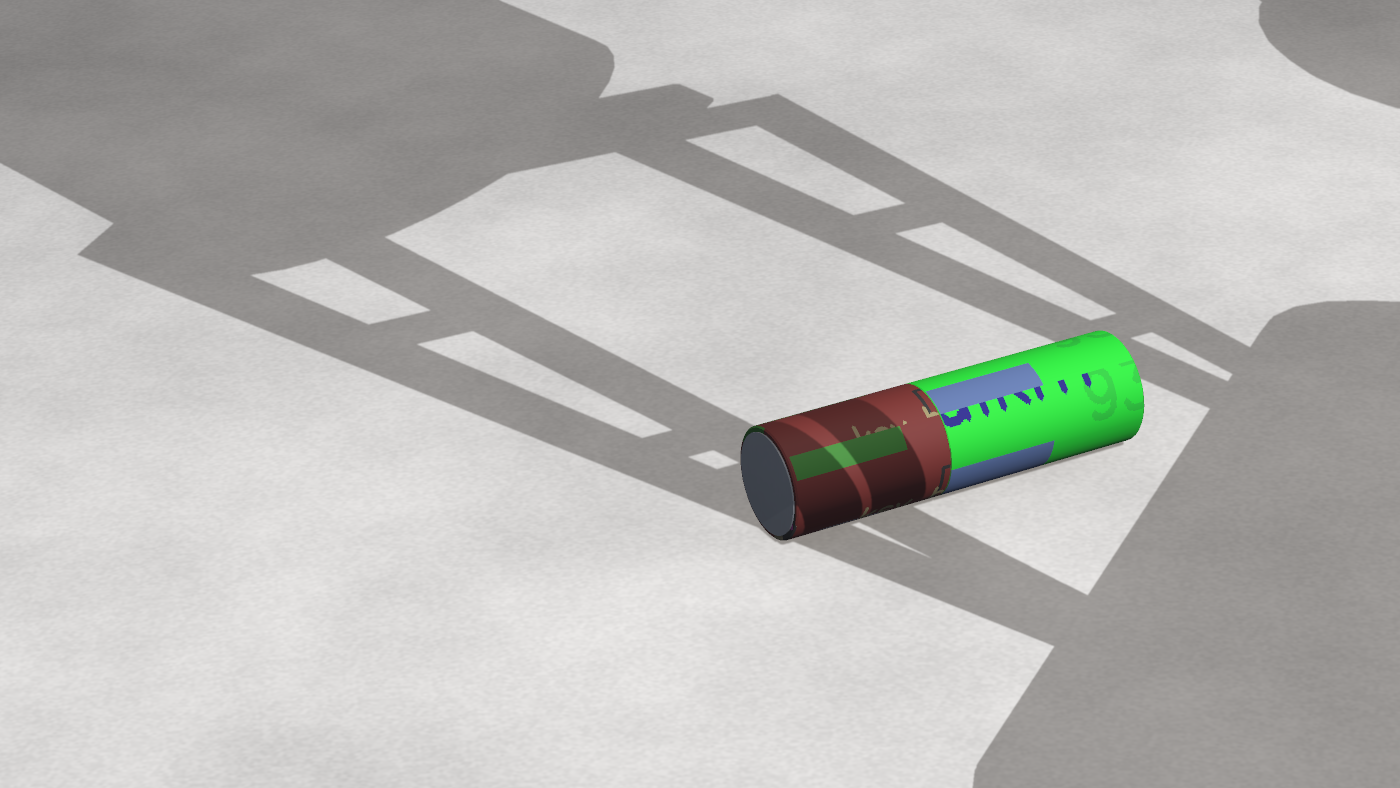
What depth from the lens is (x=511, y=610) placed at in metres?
0.414

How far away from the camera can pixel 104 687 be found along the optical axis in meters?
0.401

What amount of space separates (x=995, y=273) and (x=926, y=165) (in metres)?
0.041

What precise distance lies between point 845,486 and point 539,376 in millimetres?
64

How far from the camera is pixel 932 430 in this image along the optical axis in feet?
1.397

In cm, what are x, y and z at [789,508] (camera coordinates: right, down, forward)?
(1.1, 1.4, 42.0)

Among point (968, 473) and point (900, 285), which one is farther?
point (900, 285)

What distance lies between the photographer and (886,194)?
20.48 inches

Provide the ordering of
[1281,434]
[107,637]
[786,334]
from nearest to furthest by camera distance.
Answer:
1. [107,637]
2. [1281,434]
3. [786,334]

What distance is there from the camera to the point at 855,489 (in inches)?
16.60

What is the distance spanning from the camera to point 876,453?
1.386 ft

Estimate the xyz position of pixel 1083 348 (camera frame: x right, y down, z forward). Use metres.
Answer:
(0.048, -0.006, 0.438)

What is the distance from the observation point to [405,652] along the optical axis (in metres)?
0.406

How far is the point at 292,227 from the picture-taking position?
0.518 meters

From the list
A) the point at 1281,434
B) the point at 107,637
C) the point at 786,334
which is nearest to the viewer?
the point at 107,637

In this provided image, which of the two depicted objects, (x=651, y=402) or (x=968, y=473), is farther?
(x=651, y=402)

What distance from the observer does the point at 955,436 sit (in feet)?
1.400

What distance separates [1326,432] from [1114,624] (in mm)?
56

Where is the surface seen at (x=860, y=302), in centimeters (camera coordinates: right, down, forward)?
(2.2, -1.3, 48.7)

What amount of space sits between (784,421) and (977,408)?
2.4 cm

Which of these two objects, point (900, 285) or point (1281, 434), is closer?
point (1281, 434)

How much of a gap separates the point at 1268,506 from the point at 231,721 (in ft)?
0.421

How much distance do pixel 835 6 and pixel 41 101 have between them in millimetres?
132
